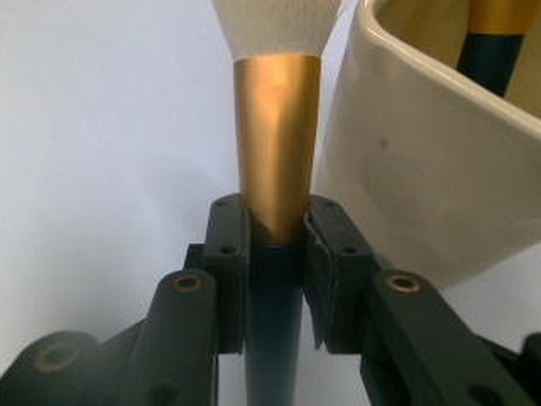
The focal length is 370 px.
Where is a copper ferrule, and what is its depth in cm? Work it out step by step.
Position in the image: (276, 78)
Opposite edges: (277, 54), (277, 242)
Span in pixels = 242 - 54 = 188 px
Physical span ≈ 4.2 cm
Distance = focal length · physical span / span in pixels = 370 · 4.2 / 188 = 8.3 cm
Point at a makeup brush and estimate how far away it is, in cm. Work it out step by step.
Position in the image: (499, 17)
Opposite edges: (469, 26), (519, 47)
Span in pixels = √((519 - 469)² + (47 - 26)²) = 54 px
Physical span ≈ 1.7 cm
Distance = focal length · physical span / span in pixels = 370 · 1.7 / 54 = 11.6 cm
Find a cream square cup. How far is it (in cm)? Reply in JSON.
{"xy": [457, 168], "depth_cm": 10.1}
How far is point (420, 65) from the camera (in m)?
0.091
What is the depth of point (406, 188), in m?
0.121
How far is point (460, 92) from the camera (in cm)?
8.7
